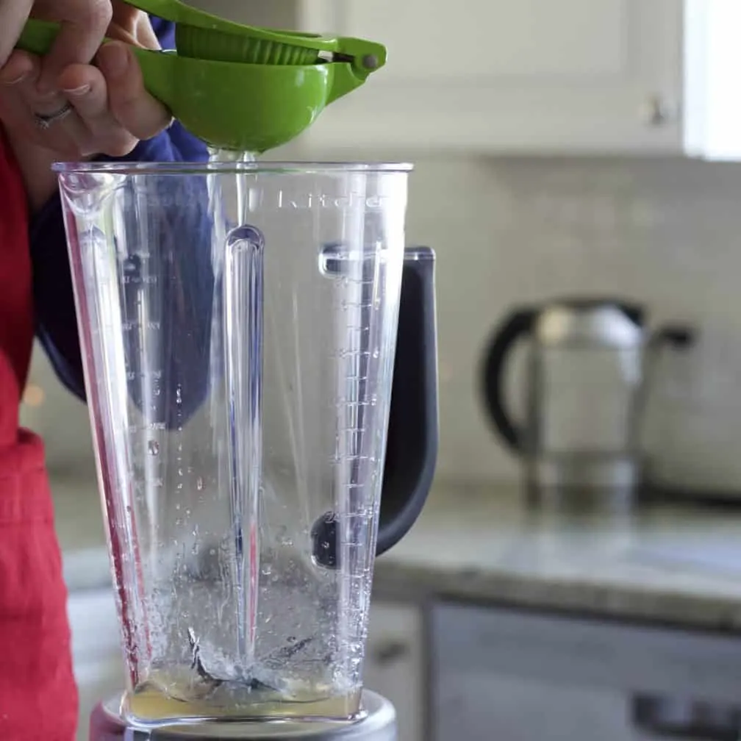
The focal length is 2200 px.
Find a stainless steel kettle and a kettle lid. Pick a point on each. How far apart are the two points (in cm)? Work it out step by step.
Stainless steel kettle: at (578, 391), depth ≈ 217.2 cm
Kettle lid: at (589, 322), depth ≈ 214.3 cm
Offset across the image ≈ 6.8 cm
Depth offset = 217.2 - 214.3 = 2.9 cm
Distance = sqrt(offset across the image^2 + depth offset^2) = sqrt(6.8^2 + 2.9^2) = 7.4 cm
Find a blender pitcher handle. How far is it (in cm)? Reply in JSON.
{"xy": [411, 402], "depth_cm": 99.8}
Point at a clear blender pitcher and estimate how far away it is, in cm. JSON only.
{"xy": [253, 420], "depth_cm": 91.9}
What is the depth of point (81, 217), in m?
0.92
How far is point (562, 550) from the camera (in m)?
1.94
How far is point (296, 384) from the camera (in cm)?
93.0
